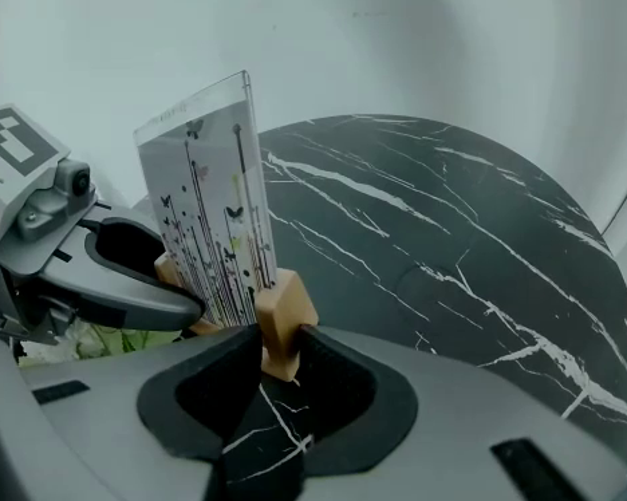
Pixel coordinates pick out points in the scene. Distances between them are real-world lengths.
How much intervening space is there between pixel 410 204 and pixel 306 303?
14.8 centimetres

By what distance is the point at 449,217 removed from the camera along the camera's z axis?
0.173 metres

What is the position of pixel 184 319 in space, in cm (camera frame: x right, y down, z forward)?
(-7.7, 4.4, 10.6)

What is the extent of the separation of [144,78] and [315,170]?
628 mm

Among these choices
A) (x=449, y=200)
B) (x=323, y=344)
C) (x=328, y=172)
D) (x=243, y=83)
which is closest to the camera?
(x=243, y=83)

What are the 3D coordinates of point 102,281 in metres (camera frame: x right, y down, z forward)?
(-0.114, 0.021, 0.076)

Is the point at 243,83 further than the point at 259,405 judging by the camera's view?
No

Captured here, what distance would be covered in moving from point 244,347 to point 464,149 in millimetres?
338

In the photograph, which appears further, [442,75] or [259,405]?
[442,75]

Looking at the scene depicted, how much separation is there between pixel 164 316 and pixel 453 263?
0.664 ft

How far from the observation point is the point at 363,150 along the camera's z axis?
27.9 centimetres

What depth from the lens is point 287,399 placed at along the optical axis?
0.111m

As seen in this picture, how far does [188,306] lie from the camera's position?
0.109 metres

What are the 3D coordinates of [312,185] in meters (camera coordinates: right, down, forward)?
(0.000, -0.082, 0.248)

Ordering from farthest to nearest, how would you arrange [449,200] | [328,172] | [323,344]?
[328,172]
[449,200]
[323,344]

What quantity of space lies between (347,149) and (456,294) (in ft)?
0.825

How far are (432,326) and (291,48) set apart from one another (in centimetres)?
52.2

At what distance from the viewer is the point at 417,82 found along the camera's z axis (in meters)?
0.326

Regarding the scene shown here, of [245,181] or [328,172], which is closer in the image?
[245,181]

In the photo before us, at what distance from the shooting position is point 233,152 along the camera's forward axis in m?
0.080

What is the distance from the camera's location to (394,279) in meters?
0.150

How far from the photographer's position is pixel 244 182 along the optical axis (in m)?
0.086

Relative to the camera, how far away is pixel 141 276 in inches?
3.82
